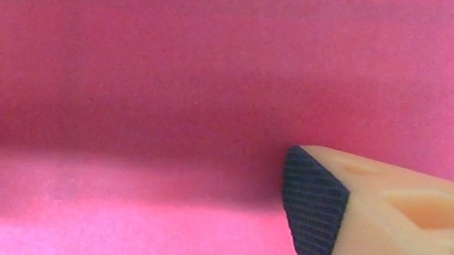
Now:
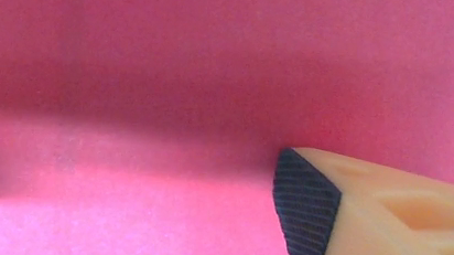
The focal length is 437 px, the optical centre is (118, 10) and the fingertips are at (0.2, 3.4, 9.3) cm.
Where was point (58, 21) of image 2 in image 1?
[56, 65]
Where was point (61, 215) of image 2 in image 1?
[62, 239]
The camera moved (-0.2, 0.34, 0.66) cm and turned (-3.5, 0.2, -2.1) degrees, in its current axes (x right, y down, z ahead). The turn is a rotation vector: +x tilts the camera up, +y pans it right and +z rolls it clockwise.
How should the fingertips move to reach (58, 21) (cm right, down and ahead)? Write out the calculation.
In image 1: (56, 65)
Lens distortion: small
Corrected for the turn = (56, 65) rotated by (3.5, -0.2, 2.1) degrees = (53, 36)
Shift in y = 36 − 21 = 15 px
Pixels from centre = 36 − 10 = 26 px
Depth = (focal length × move down − pixels from centre × move ahead) ÷ shift = (437 × 0.34 − 26 × 0.66) ÷ 15 = (148.58 − 17.16) ÷ 15 = 131.42 ÷ 15 = 8.8 cm
Right of the camera = (x − centre x) × depth ÷ focal length = (58 − 118) × 8.8 ÷ 437 = -1.2 cm
Down from the camera = (y − centre y) × depth ÷ focal length = (21 − 10) × 8.8 ÷ 437 = 0.2 cm
Offset = (right, down, depth) − fingertips = (-1.2, 0.2, 8.8) − (0.2, 3.4, 9.3) = (-1.4, -3.2, -0.5) cm
Would the fingertips close on that exact spot? no
